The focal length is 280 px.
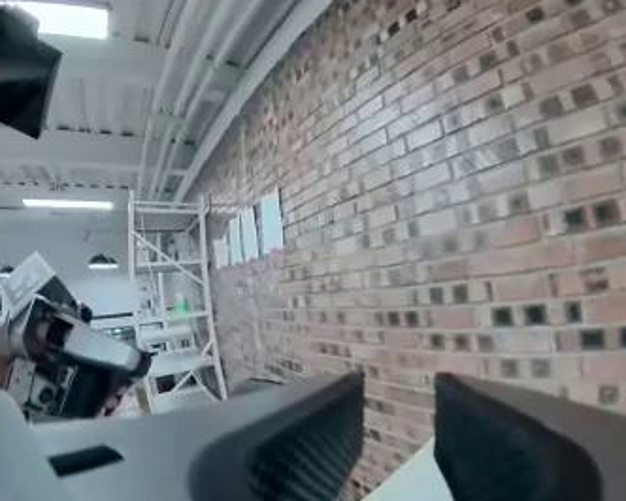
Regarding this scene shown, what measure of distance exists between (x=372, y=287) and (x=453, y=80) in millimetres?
643

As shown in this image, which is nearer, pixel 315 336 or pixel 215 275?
pixel 315 336

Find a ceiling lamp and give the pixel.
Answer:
(59,16)

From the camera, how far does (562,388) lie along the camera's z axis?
0.409m

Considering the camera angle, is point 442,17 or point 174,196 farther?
point 174,196

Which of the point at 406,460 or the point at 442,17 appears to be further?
the point at 406,460

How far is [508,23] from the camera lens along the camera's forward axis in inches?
17.47

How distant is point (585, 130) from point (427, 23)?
0.567m

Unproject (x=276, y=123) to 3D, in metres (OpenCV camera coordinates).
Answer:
(-0.207, -0.638, 1.399)

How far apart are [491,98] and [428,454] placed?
0.839 m

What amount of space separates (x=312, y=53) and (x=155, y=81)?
4.566 ft

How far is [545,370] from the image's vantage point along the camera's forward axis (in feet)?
1.447

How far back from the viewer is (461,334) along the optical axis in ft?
2.022

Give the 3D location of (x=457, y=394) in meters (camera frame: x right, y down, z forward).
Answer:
(0.047, 0.052, 0.085)

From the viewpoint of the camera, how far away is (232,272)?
1952mm

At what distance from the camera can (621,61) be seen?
0.260 metres

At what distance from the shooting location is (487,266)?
55.1cm

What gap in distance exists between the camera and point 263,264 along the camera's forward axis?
1.542 m
